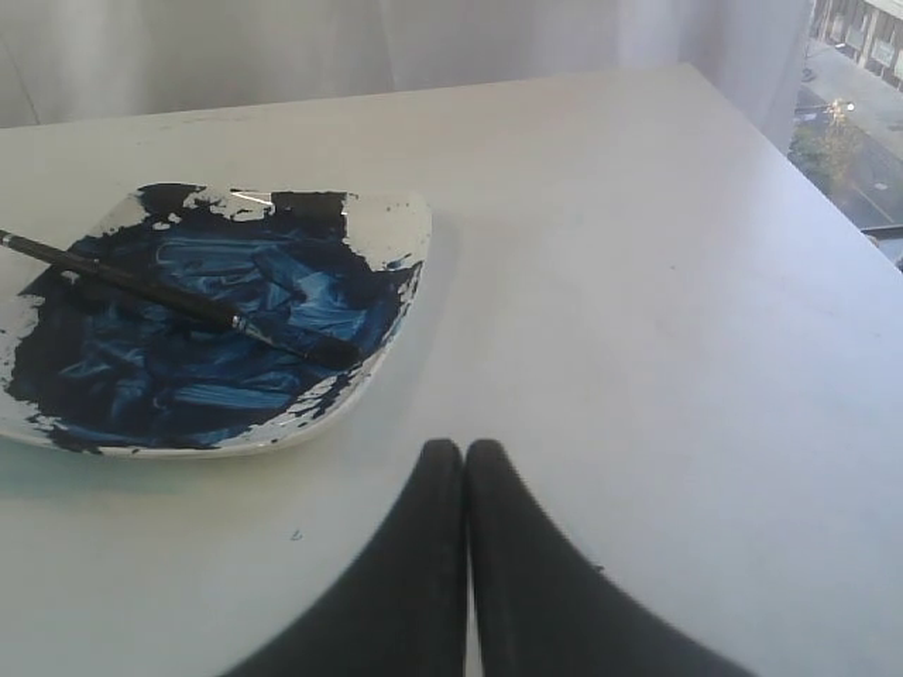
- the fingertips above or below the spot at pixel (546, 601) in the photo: above
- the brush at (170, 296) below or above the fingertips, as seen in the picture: above
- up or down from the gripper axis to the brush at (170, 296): down
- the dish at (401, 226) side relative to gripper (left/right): left
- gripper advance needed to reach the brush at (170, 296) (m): 0.28
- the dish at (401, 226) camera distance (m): 0.45
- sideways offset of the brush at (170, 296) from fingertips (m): 0.16 left
